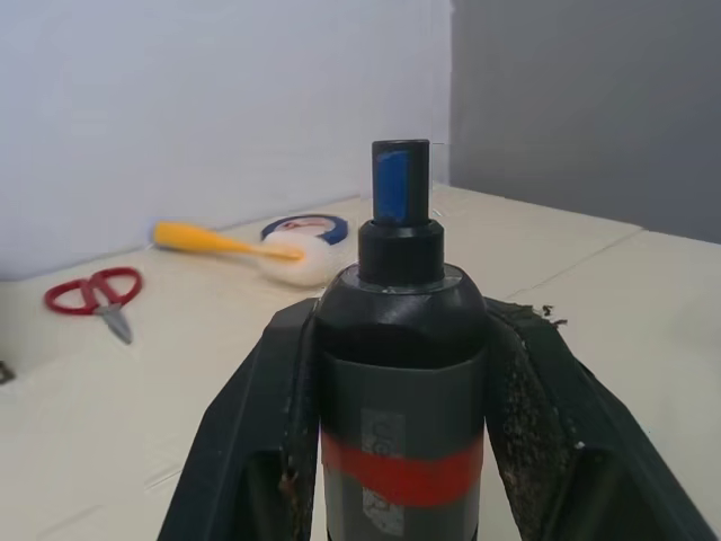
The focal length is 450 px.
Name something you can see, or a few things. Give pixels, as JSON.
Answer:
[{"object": "red band", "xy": [397, 475]}]

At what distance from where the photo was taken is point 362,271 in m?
0.085

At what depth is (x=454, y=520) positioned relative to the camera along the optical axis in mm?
84

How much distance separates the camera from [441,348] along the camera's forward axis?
0.245 ft

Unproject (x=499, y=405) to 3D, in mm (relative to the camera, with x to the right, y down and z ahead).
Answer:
(25, 24, 79)

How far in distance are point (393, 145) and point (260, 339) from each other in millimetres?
41

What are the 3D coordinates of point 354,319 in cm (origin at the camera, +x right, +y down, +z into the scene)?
(-0.1, 0.8, 7.7)

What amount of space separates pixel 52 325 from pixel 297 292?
0.734ft

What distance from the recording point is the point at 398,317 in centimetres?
7.5

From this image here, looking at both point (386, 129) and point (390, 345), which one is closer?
point (390, 345)

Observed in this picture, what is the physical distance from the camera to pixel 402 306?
76 millimetres

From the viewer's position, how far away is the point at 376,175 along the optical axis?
8.1cm

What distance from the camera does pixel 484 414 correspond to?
8.6 cm

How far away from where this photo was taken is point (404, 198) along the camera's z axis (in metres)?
0.080

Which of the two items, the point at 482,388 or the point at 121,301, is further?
the point at 121,301

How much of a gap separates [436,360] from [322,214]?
596mm

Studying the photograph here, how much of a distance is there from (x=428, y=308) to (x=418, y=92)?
2.534 feet
